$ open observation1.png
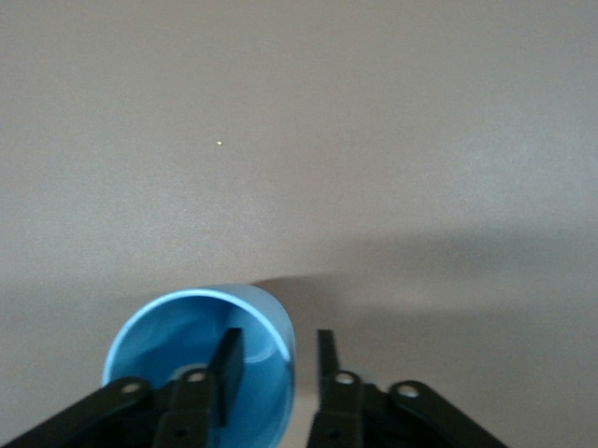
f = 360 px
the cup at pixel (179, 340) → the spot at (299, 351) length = 8.8 centimetres
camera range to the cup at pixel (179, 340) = 19.2 centimetres
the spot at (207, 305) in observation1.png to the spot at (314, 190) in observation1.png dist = 10.3 centimetres
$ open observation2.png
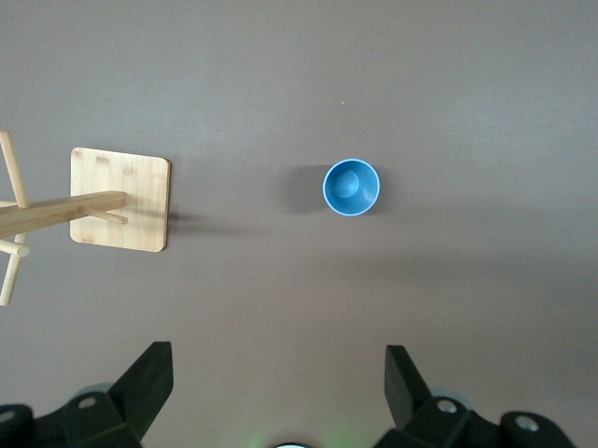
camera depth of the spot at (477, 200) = 61.0 centimetres
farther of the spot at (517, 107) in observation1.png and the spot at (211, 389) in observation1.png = The spot at (517, 107) in observation1.png
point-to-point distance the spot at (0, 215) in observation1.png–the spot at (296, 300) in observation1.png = 22.0 centimetres
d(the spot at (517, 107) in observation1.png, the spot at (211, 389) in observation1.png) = 25.9 centimetres
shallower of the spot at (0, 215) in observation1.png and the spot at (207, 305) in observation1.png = The spot at (207, 305) in observation1.png
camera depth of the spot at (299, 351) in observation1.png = 24.7 centimetres
